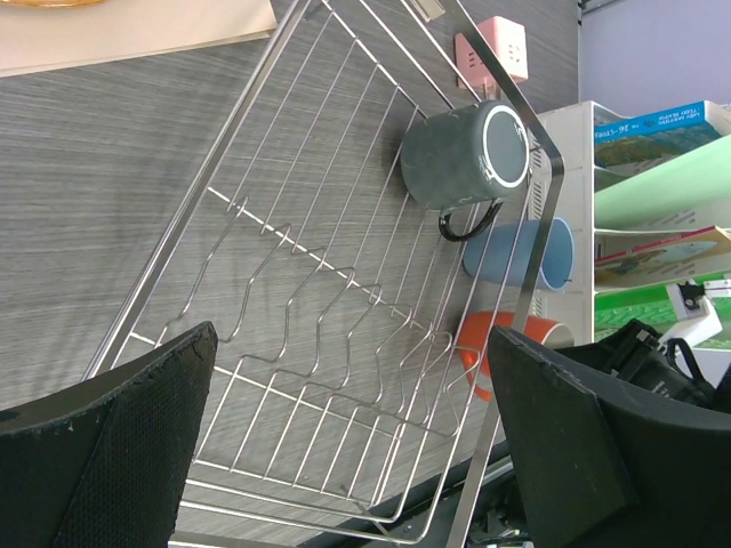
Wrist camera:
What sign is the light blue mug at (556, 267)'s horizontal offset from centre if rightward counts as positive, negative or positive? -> positive
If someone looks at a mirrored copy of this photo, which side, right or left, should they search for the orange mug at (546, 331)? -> left
